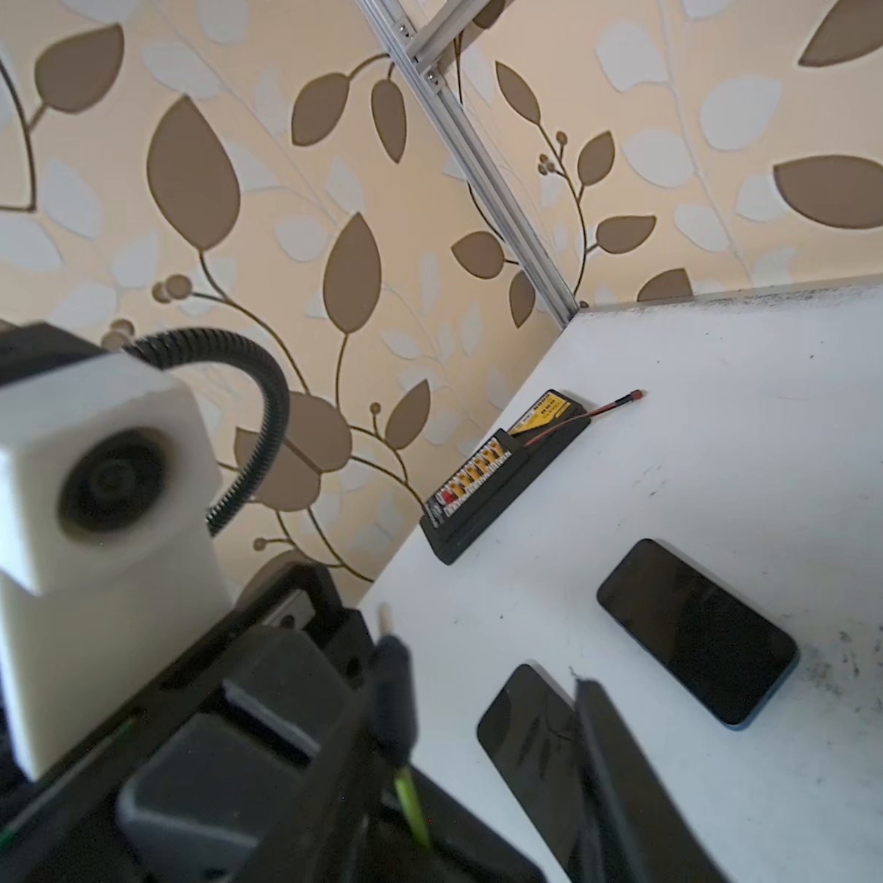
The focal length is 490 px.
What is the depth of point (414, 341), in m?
0.76
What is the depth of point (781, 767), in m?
0.29
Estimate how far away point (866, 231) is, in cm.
48.6
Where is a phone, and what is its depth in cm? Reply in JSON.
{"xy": [714, 642], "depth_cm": 35.9}
